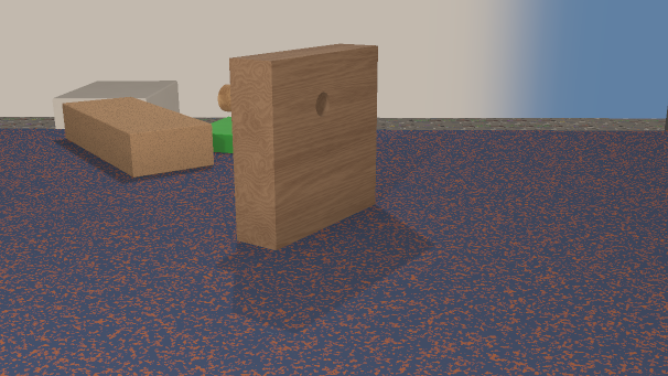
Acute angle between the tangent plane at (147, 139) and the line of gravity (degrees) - 0°
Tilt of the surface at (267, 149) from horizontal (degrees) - 90°
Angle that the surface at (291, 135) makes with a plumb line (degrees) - 0°
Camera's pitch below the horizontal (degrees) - 16°
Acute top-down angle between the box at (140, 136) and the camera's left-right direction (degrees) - 55°
